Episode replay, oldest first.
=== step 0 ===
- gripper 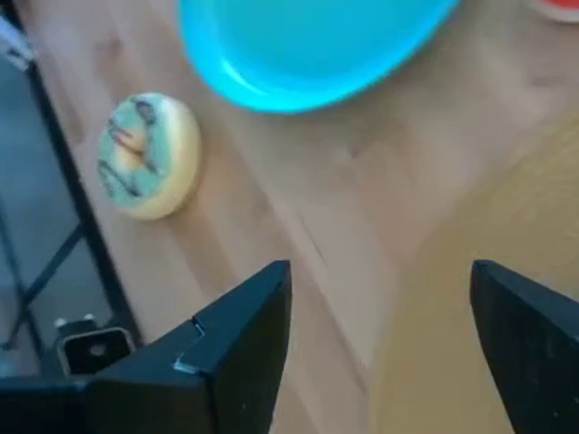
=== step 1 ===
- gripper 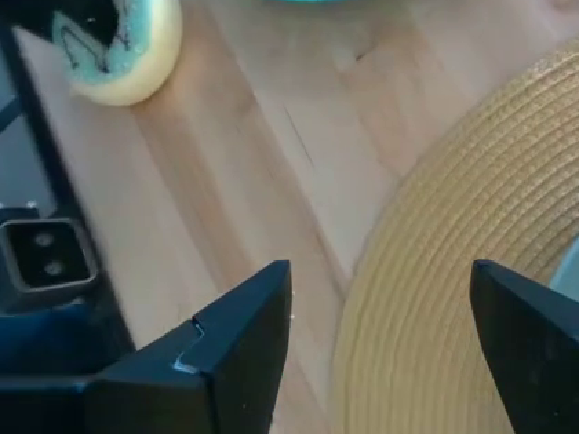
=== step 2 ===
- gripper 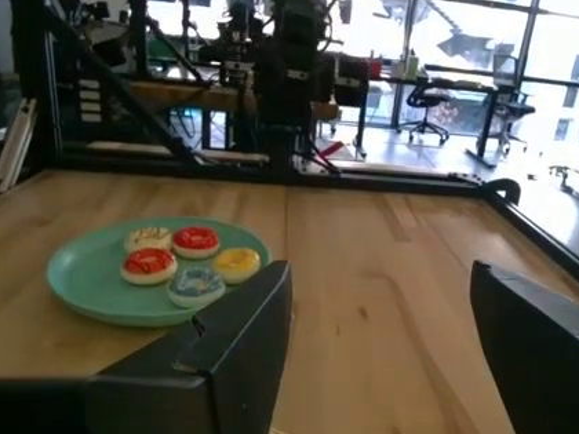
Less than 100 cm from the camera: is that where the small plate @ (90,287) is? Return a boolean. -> True
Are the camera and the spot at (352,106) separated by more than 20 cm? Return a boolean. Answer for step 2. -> True
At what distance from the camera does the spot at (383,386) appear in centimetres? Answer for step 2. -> 33.2 cm.
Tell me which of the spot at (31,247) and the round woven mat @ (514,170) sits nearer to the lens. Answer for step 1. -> The round woven mat @ (514,170).
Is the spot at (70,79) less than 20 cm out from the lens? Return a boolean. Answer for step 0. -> False
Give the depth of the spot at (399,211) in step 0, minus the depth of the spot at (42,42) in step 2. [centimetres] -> -46.2 cm.
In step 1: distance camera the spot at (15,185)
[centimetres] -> 33.1 cm.
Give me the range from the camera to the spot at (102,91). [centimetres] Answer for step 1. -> 26.4 cm.
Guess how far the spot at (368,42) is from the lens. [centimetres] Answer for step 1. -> 21.4 cm.
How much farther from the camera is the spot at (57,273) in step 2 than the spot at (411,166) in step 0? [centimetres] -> 20.7 cm.
